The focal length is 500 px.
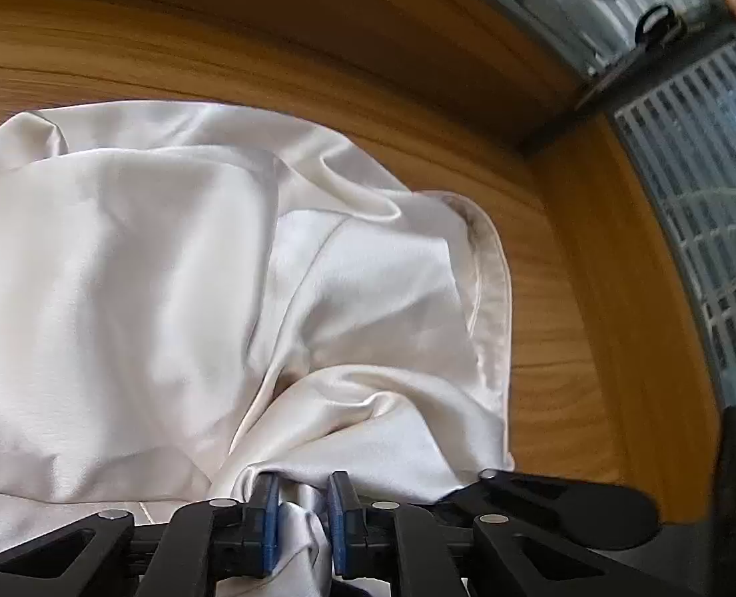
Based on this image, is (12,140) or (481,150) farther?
(481,150)

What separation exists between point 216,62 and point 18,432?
0.225 metres

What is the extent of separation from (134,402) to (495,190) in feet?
1.150

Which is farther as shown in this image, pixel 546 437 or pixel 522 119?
pixel 522 119

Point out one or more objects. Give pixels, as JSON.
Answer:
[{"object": "garment", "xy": [96, 311]}]

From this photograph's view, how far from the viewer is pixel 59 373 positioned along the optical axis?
0.406 feet

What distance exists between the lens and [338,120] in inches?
11.84

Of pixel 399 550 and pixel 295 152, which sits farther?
pixel 295 152

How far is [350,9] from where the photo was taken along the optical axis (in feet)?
1.013

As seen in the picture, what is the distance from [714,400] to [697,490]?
3.17 inches

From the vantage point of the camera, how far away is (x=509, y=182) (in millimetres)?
447

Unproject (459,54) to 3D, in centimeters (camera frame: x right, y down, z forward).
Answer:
(7.8, -20.1, 37.1)

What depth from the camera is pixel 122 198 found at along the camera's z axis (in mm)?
162

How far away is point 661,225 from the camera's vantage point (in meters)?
0.397

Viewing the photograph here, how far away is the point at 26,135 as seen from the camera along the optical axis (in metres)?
0.157

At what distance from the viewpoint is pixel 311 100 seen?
291mm

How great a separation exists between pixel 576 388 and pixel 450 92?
27.1 cm

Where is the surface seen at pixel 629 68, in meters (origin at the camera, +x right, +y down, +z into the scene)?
(0.253, -0.225, 0.395)
